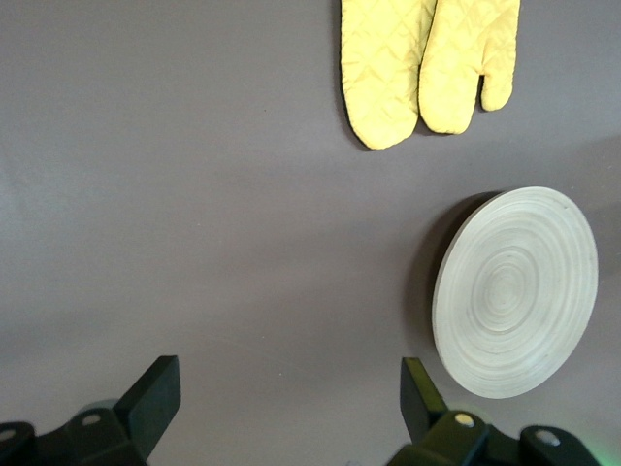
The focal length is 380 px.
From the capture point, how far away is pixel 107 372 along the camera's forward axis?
1.245 feet

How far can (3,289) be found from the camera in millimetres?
338

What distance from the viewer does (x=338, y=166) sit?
0.440 meters

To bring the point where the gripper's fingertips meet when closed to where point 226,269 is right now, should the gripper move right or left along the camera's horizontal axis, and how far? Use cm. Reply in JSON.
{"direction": "left", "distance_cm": 8.4}

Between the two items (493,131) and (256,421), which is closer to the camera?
(256,421)

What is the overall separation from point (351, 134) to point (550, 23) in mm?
349

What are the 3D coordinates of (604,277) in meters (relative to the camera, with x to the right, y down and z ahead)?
(0.499, 0.068, 0.640)

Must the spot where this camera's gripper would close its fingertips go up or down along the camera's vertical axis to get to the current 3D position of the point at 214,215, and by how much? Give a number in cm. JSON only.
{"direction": "up", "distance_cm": 8.6}

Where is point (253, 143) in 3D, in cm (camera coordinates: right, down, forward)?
(-6.4, -10.1, 40.2)

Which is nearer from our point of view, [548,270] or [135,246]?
[135,246]

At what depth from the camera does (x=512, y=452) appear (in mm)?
98

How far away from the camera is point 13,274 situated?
0.340 meters

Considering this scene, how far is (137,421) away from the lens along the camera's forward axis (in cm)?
11.7

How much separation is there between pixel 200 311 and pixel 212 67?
0.254 m

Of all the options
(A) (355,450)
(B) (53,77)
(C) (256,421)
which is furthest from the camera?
(A) (355,450)

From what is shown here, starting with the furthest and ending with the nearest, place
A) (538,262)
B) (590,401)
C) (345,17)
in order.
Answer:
(590,401), (538,262), (345,17)

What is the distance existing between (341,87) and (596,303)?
0.578 meters

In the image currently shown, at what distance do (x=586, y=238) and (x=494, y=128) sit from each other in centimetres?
21.8

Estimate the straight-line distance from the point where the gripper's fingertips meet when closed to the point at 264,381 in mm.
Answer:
303

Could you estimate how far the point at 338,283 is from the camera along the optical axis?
1.512 ft

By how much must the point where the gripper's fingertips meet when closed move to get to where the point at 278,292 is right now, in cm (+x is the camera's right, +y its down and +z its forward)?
(-3.0, 0.2, 27.1)

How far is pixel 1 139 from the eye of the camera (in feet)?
1.067

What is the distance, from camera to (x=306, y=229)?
43.7cm

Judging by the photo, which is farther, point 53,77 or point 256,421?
point 256,421

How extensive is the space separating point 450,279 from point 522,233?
0.143 meters

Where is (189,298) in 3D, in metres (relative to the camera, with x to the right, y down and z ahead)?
(-0.132, 0.065, 0.400)

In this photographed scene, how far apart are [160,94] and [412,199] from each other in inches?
12.36
